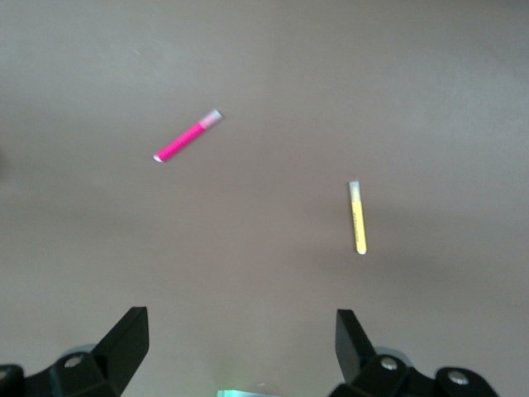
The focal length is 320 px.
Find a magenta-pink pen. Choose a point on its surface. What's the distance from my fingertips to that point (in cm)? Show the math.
Where the fingertips would meet: pixel (245, 316), depth ≈ 16.4 cm
Magenta-pink pen: pixel (213, 116), depth ≈ 52.9 cm
Forward = object depth − fingertip depth = 52.9 − 16.4 = 36.5 cm
Right of the fingertips ≈ -7.7 cm
Down from the fingertips ≈ -19.8 cm
Straight-line distance = √(forward² + right² + down²) = √(36.5² + (-7.7)² + (-19.8)²) = 42.2 cm
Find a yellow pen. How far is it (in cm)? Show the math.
Pixel: (353, 185)
Edge pixels: (353, 181), (362, 254)
Size in the image = √((362 − 353)² + (254 − 181)²) = 74 px
True size ≈ 13.4 cm
Distance = focal length × true size / size in the image = 320 × 13.4 / 74 = 57.9 cm
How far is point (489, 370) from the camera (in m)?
0.636
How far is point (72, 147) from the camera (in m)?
0.547
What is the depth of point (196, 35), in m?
0.503
